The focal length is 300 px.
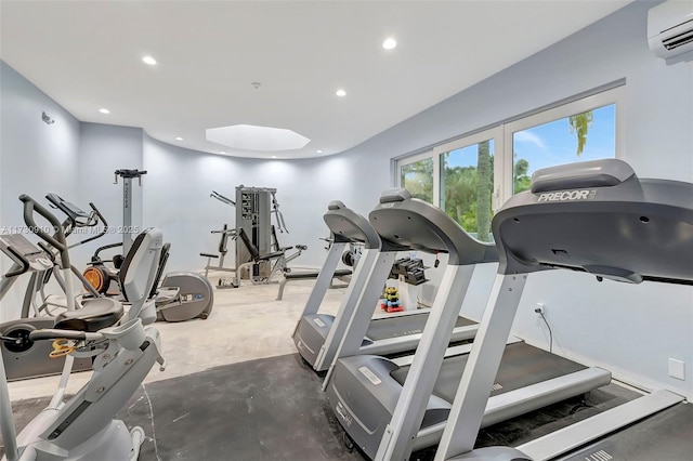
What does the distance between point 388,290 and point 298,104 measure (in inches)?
112

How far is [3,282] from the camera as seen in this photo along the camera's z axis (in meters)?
1.34

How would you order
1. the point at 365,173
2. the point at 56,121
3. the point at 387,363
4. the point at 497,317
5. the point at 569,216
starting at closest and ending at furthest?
1. the point at 569,216
2. the point at 497,317
3. the point at 387,363
4. the point at 56,121
5. the point at 365,173

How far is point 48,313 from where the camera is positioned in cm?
286

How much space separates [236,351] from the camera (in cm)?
282

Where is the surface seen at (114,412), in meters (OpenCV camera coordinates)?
(-1.06, 0.84, 1.37)

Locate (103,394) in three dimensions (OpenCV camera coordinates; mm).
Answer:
(-1050, 708, 1288)

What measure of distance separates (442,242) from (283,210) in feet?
20.9

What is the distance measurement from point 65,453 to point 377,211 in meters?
1.75

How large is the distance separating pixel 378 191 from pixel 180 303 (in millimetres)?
3601

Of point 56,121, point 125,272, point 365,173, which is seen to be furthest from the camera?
point 365,173

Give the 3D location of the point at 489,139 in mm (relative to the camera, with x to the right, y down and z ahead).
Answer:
(1666, -1062, 3463)

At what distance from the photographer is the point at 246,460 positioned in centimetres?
151

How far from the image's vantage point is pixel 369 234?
86.3 inches

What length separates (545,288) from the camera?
2809 mm

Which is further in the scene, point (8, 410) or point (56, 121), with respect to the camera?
point (56, 121)

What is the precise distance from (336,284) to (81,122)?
5.01 metres

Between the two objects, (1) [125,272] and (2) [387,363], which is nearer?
(1) [125,272]

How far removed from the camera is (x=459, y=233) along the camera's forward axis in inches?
54.6

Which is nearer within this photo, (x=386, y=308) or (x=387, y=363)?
(x=387, y=363)

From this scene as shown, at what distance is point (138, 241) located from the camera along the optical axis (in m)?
1.50

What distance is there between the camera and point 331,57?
9.77 feet

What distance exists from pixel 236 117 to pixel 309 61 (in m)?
2.03
